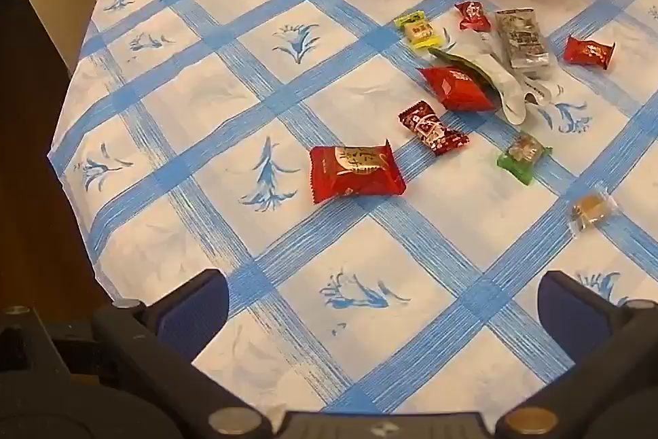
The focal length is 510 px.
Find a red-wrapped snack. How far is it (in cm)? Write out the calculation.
Pixel: (337, 168)
Opposite edges: (310, 175), (397, 166)
Apparent span = √((397 - 310)² + (175 - 166)²) = 87 px
Real span ≈ 6.3 cm
Distance from the camera = focal length · real span / apparent span = 510 · 6.3 / 87 = 36.9 cm
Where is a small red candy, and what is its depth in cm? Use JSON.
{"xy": [579, 51], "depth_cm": 44.6}
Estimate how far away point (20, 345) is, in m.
0.072
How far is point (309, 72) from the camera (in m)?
0.458
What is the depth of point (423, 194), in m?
0.379
